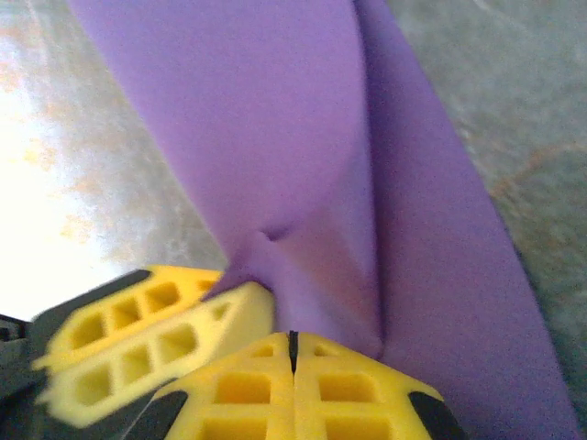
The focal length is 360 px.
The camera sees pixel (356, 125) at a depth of 69 millimeters.
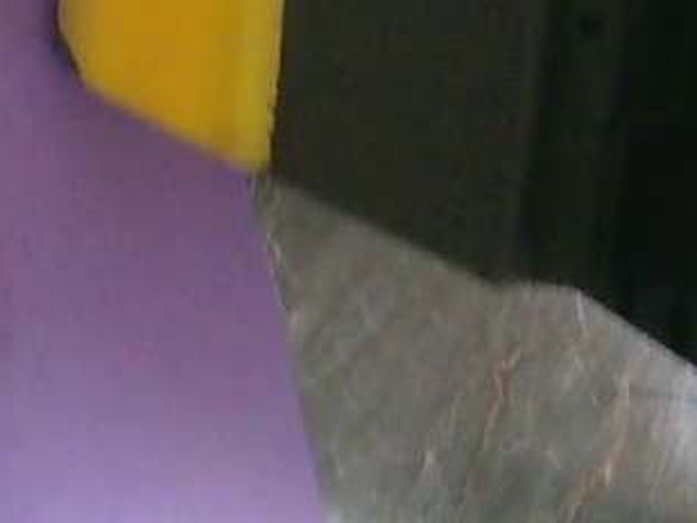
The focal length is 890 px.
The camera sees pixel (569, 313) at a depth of 260 millimeters.
